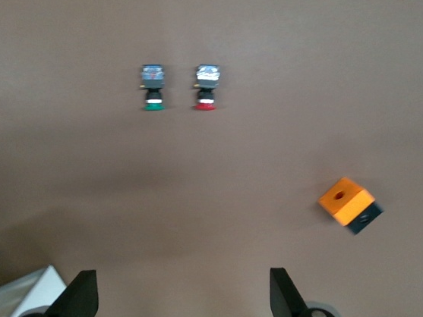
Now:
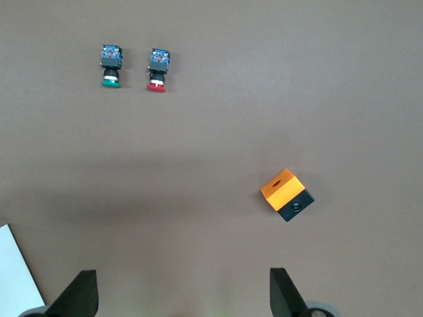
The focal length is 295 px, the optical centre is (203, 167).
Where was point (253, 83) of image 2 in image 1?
[308, 91]
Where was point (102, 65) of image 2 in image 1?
[143, 88]
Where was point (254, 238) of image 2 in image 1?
[312, 248]
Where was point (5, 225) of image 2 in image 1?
[50, 267]
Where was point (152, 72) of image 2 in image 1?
[200, 90]
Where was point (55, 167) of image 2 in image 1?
[99, 200]
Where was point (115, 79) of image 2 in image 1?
[159, 102]
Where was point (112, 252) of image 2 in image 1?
[167, 277]
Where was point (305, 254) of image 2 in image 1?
[363, 258]
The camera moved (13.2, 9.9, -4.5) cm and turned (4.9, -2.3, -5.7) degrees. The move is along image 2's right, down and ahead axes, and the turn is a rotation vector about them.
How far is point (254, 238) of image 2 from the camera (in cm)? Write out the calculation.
In image 1: (312, 248)
Lens distortion: small
Corrected for the turn = (312, 248) rotated by (-4.9, 2.3, 5.7) degrees = (319, 289)
Disparity in x = 319 - 254 = 65 px
Pixels from centre = 319 - 203 = 116 px
Depth = (focal length * move right - pixels from centre * move ahead) / disparity = (295 * 13.2 - 116 * (-4.5)) / 65 = (3894 - (-522)) / 65 = 4416 / 65 = 67.9 cm
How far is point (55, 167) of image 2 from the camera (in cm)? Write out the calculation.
In image 1: (99, 200)
Lens distortion: small
Corrected for the turn = (99, 200) rotated by (-4.9, 2.3, 5.7) degrees = (107, 215)
Disparity in x = 107 - 55 = 52 px
Pixels from centre = 107 - 203 = -96 px
Depth = (focal length * move right - pixels from centre * move ahead) / disparity = (295 * 13.2 - (-96) * (-4.5)) / 52 = (3894 - 432) / 52 = 3462 / 52 = 66.6 cm
